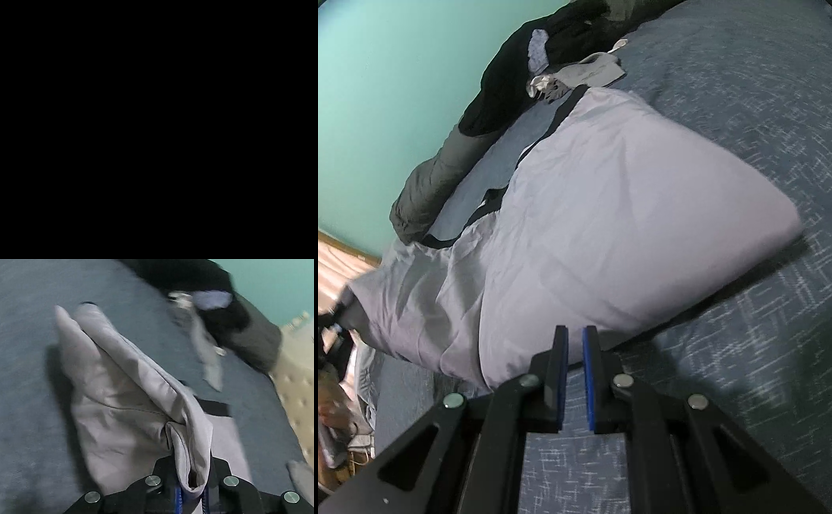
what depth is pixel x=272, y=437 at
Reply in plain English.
The depth of pixel x=272, y=437 is 71.7 centimeters.
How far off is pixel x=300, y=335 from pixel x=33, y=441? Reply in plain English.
Pixel x=33, y=441 and pixel x=300, y=335 are 157.4 centimeters apart.
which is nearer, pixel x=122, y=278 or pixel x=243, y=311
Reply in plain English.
For pixel x=122, y=278 versus pixel x=243, y=311, closer to the camera is pixel x=122, y=278.
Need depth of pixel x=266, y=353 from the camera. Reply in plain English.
From the lens, pixel x=266, y=353 is about 103.4 centimeters away.
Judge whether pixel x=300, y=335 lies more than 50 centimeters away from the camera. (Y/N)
Y
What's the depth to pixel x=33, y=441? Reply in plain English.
The camera sees pixel x=33, y=441 at a depth of 20.8 centimeters.
